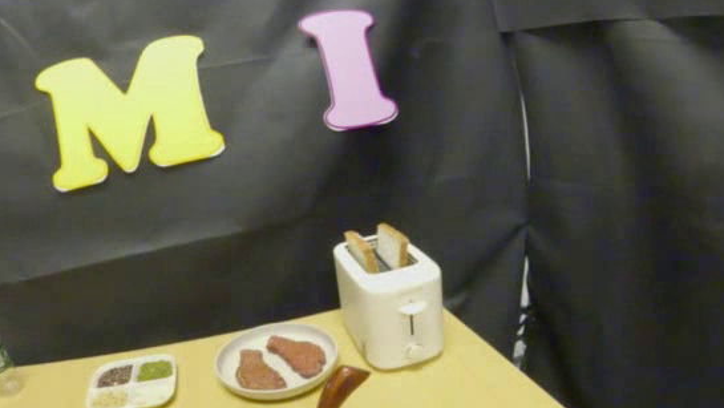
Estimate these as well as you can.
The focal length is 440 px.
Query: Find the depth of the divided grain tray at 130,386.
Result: 543 mm
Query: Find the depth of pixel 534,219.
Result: 1028 mm
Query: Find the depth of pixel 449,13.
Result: 934 mm
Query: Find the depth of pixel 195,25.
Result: 754 mm
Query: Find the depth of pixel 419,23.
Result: 917 mm
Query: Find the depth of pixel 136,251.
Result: 727 mm
